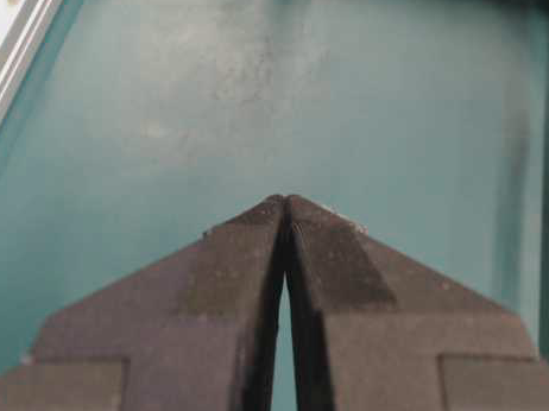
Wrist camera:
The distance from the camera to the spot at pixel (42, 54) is 31.8 cm.
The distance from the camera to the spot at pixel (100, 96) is 30.9 cm.
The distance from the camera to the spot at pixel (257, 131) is 30.7 cm.
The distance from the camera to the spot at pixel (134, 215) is 28.4 cm.
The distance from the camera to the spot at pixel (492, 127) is 31.8 cm.
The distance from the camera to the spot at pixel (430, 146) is 31.1 cm.
